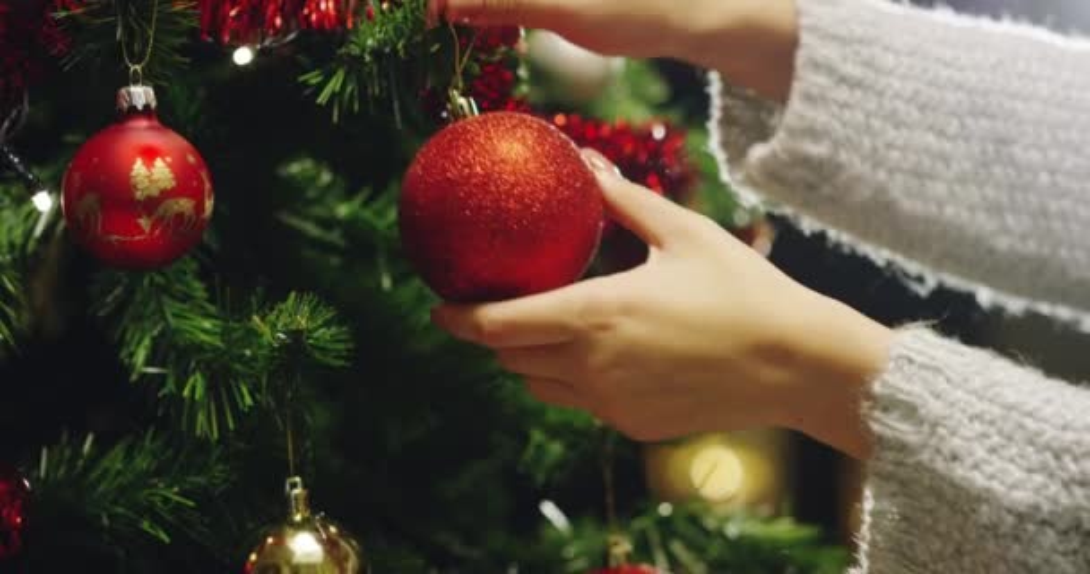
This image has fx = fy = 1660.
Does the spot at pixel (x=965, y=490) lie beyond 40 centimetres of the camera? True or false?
true
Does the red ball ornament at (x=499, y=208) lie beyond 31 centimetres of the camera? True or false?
true
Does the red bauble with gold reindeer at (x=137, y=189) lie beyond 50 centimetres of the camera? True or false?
true
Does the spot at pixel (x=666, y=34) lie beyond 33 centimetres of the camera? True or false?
true
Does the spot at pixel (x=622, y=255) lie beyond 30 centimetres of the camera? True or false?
true
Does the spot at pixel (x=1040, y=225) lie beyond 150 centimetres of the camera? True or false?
false
